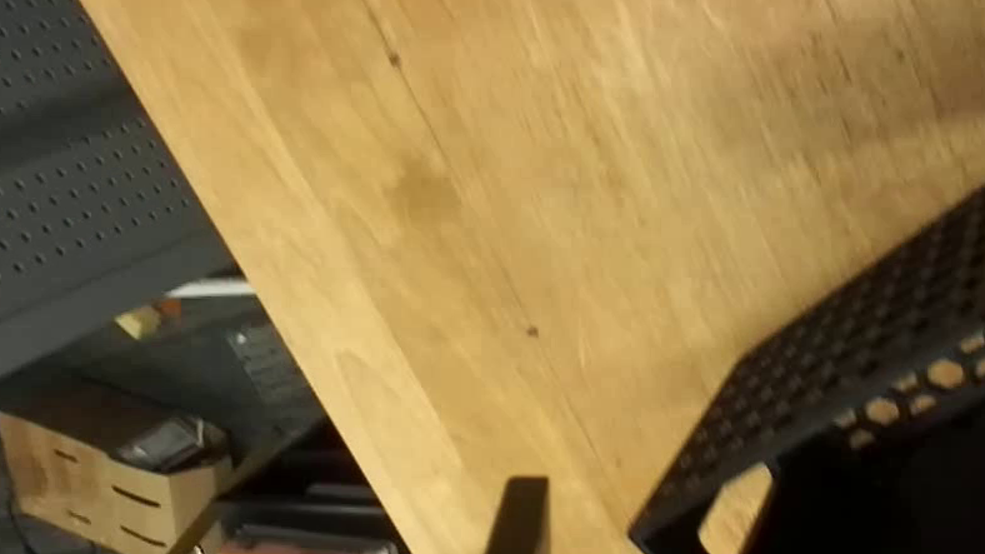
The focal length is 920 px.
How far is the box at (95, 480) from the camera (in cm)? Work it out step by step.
Actual span ≈ 34.7 cm
Opposite edges: (73, 532), (132, 396)
Span in pixels = √((132 − 73)² + (532 − 396)²) = 148 px
Distance = focal length × actual span ÷ span in pixels = 920 × 34.7 ÷ 148 = 215.7 cm
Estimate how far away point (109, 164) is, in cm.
108.2
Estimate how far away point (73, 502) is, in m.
2.077
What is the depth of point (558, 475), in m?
0.475
